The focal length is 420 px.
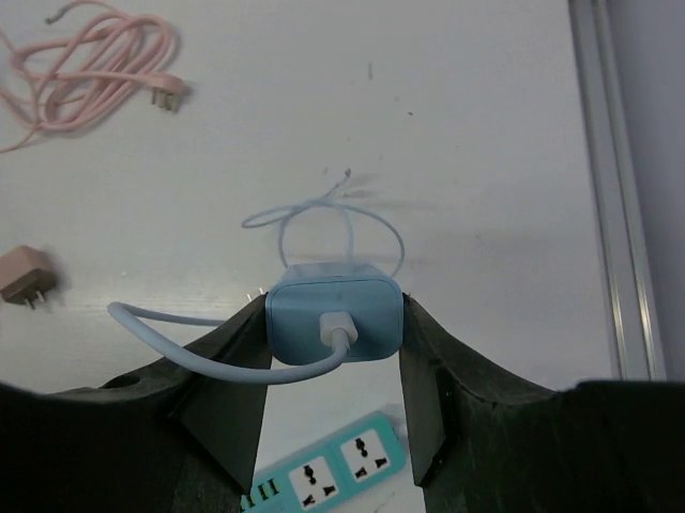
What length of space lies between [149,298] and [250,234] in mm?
120

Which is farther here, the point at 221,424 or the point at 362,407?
the point at 362,407

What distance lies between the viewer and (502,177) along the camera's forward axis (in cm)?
45.7

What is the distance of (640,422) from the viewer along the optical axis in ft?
0.104

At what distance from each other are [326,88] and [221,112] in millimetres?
123

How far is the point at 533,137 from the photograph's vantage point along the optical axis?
0.469m

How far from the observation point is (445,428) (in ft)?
0.228

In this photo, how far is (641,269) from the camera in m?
0.448

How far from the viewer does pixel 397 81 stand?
484 mm

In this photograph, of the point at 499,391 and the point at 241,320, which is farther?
the point at 241,320

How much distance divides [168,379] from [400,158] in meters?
0.415

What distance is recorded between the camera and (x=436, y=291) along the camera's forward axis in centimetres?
42.6

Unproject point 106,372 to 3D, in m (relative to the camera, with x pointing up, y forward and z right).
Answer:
(-0.115, 0.404, -0.237)

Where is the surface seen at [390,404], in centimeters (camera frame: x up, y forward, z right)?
(-14.3, 39.9, 3.7)

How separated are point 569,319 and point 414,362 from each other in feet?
1.242

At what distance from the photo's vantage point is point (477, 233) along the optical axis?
0.441 metres

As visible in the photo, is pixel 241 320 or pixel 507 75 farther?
pixel 507 75

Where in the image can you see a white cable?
(203, 363)
